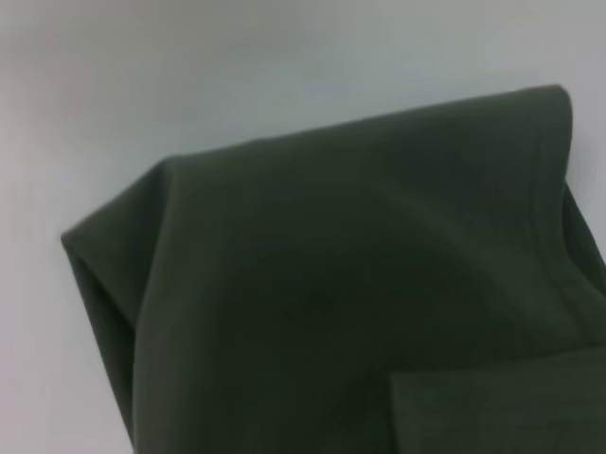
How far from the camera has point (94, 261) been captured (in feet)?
0.789

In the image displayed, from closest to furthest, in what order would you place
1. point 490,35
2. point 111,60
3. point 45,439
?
point 45,439, point 111,60, point 490,35

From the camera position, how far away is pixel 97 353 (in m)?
0.240

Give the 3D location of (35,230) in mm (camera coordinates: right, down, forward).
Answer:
(-117, 0, 247)

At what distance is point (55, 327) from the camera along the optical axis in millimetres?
239

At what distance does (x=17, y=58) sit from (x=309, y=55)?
5.34 inches

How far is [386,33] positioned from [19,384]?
235 mm

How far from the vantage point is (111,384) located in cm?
23.5

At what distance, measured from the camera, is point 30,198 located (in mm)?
250

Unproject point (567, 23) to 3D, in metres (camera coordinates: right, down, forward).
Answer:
(0.144, -0.115, 0.323)

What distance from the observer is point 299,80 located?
0.283 meters

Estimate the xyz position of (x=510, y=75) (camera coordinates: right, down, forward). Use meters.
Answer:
(0.108, -0.082, 0.308)

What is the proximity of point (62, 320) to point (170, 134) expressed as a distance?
3.72 inches

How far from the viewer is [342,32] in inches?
11.55

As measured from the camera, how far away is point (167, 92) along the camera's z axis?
27.2 centimetres

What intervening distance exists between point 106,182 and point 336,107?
114mm

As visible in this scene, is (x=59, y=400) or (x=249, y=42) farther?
(x=249, y=42)

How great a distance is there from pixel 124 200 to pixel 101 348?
62 millimetres

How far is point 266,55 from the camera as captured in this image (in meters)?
0.283

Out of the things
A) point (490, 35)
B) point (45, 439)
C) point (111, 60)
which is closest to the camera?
point (45, 439)

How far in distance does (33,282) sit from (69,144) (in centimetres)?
6.3

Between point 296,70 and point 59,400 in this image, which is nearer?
point 59,400
